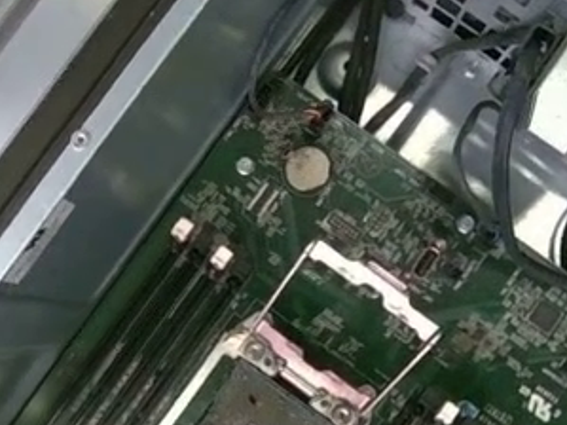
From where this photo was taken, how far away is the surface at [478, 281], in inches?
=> About 13.1 inches.
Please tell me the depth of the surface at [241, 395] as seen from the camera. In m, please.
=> About 0.319 metres.
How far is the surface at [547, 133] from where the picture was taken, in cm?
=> About 25.9 centimetres.
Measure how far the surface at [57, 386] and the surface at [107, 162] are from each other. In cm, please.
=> About 13.5 centimetres.
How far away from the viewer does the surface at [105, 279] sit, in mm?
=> About 323 millimetres.
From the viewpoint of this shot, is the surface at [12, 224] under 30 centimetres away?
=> Yes.
